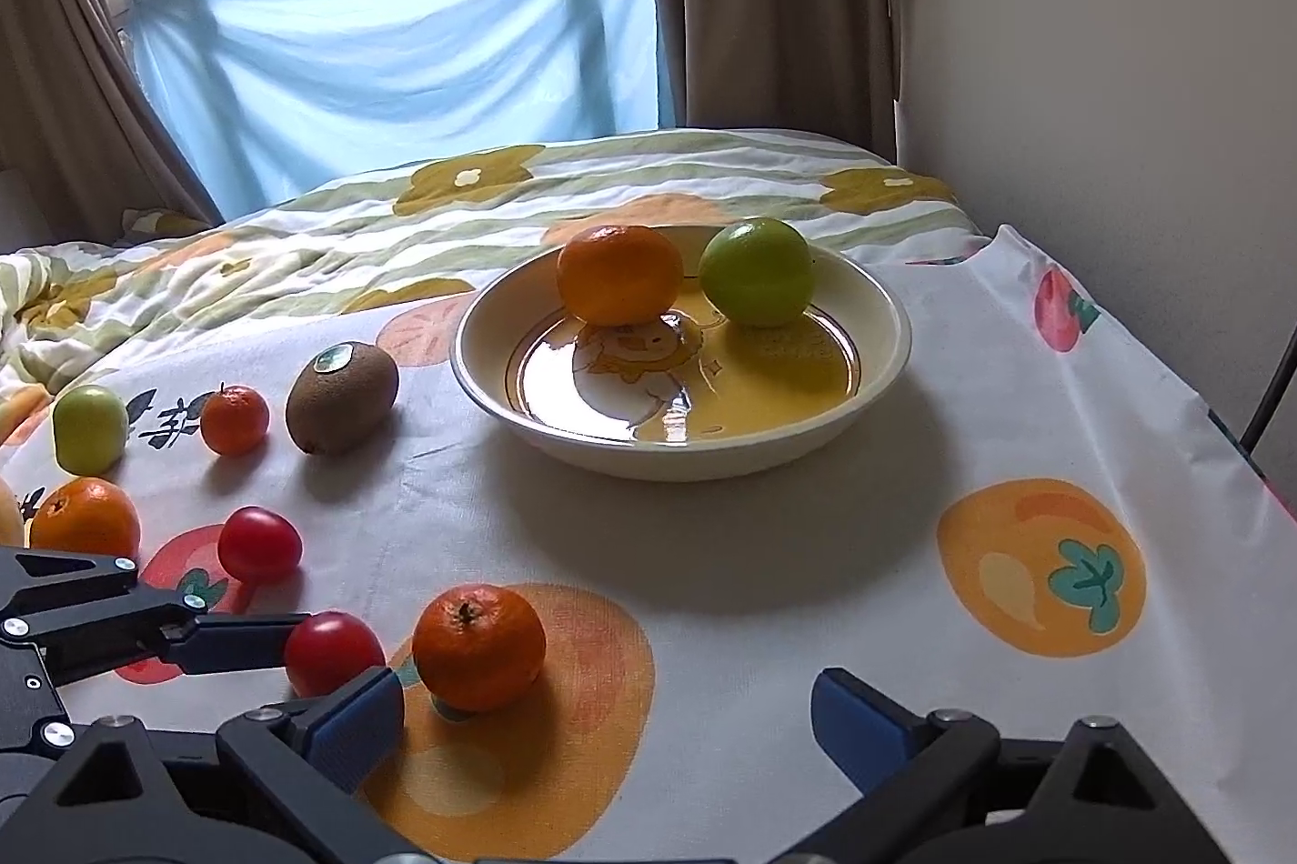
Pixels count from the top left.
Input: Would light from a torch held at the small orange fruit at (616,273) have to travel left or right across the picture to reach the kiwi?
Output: Left.
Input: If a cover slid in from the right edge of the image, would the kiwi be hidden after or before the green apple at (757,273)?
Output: After.
